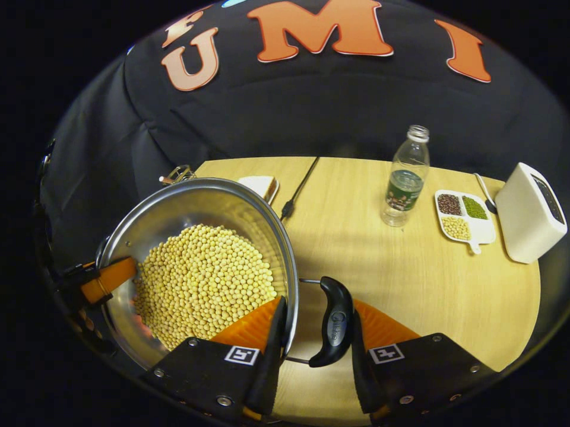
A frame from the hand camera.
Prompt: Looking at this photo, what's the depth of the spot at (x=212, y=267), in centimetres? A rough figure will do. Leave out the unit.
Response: 21

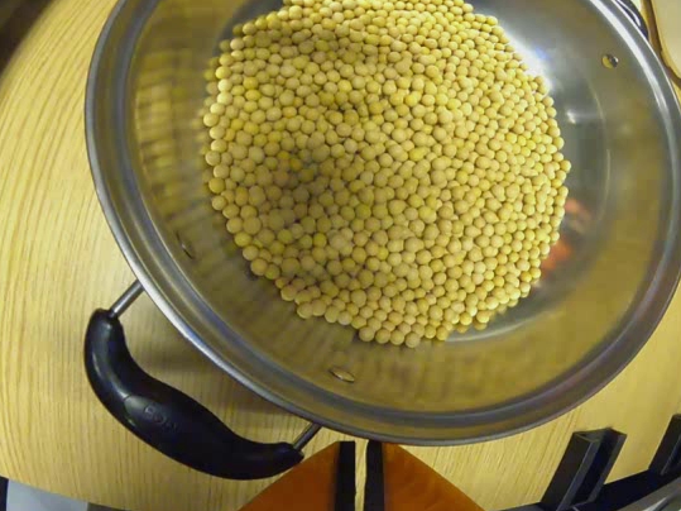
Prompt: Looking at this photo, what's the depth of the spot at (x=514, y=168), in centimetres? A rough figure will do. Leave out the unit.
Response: 22

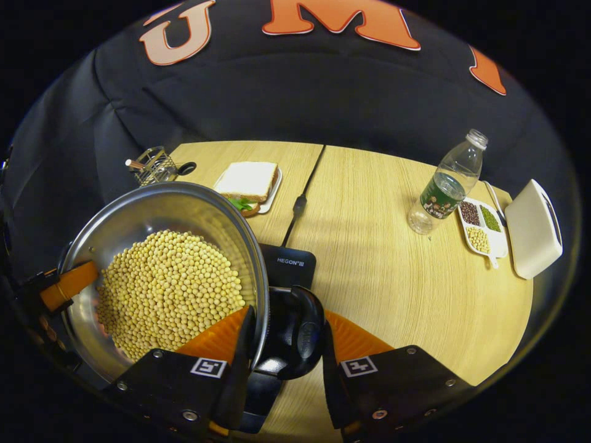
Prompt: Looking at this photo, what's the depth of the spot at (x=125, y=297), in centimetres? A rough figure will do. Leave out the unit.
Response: 16

